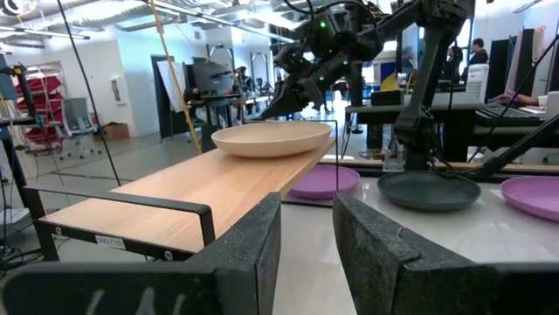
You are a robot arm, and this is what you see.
Tell me how to nudge the arm so it's aiming right at the thin black frame bar located at 47,227.
22.8 cm to the left, 9.2 cm down
What's the approach-axis offset to the thin black frame bar located at 47,227 from the fingertips?
About 12.5 cm
